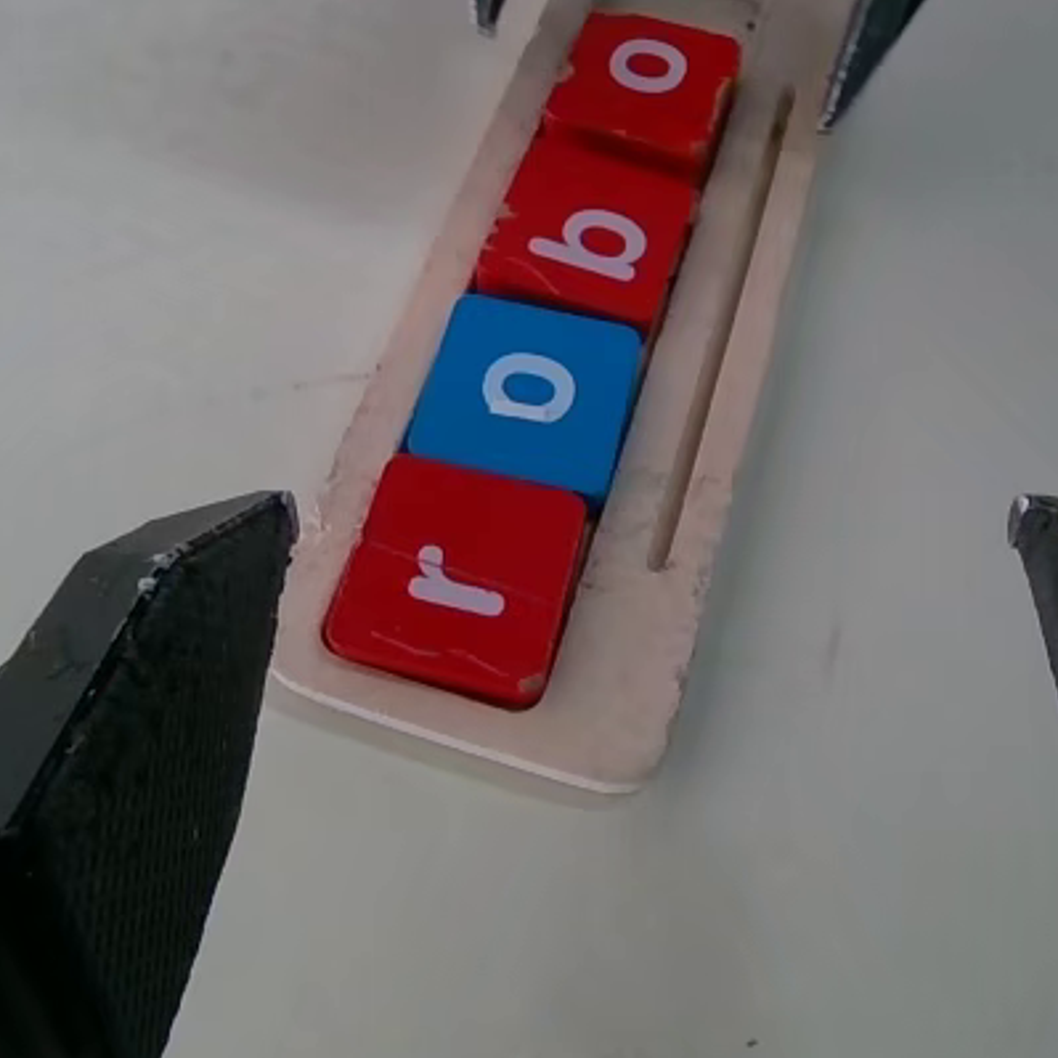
### Check whether the width of the blue tile at (529, 383) is under 2 centimetres.
no

### How wide is the red tile at (460, 574), so I know how far to open the claw?
around 3.1 centimetres

